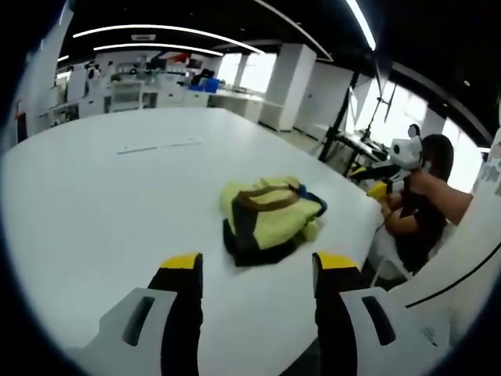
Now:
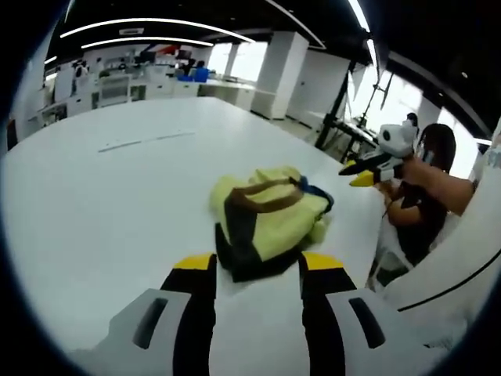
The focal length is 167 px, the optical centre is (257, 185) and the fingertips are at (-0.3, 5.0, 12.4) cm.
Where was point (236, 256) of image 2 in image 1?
[239, 245]
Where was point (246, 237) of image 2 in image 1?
[249, 230]
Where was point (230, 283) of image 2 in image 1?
[233, 266]
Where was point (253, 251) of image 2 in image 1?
[253, 241]
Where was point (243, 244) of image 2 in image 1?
[246, 235]
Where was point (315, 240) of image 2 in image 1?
[307, 238]
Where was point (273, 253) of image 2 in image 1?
[270, 244]
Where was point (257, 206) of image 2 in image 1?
[259, 206]
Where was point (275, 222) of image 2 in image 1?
[272, 220]
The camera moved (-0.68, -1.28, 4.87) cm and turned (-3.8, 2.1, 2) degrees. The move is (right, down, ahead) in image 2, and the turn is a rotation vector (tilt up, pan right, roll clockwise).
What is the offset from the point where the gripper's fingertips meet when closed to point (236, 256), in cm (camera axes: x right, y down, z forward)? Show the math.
Same point in image 1: (239, 245)
Lens distortion: too large to triangulate
Depth ≈ 17.8 cm
Right of the camera ≈ -2.4 cm
Down from the camera ≈ 8.2 cm
From the fingertips = (right, down, depth) - fingertips = (-2.4, 8.2, 17.8) - (-0.3, 5.0, 12.4) = (-2.1, 3.2, 5.4) cm
Would the fingertips close on that exact spot? no
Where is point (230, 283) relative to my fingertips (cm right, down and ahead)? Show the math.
Same point in image 1: (233, 266)
Lens distortion: too large to triangulate
Depth ≈ 16.9 cm
Right of the camera ≈ -3.1 cm
Down from the camera ≈ 11.4 cm
From the fingertips = (right, down, depth) - fingertips = (-3.1, 11.4, 16.9) - (-0.3, 5.0, 12.4) = (-2.8, 6.4, 4.5) cm
Would the fingertips close on that exact spot? no
